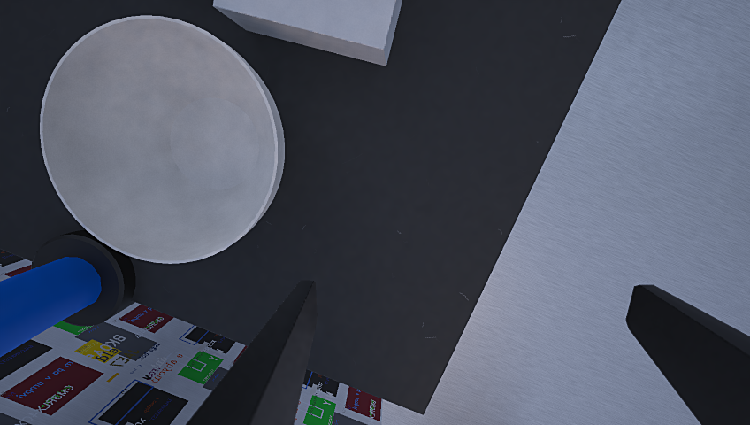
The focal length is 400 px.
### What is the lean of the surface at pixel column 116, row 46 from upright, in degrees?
10

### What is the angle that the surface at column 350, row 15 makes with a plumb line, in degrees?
90

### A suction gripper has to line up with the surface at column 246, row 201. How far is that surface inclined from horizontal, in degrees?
52

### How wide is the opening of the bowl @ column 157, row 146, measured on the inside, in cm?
16.2

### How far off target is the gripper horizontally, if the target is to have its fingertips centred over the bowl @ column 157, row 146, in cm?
18.7

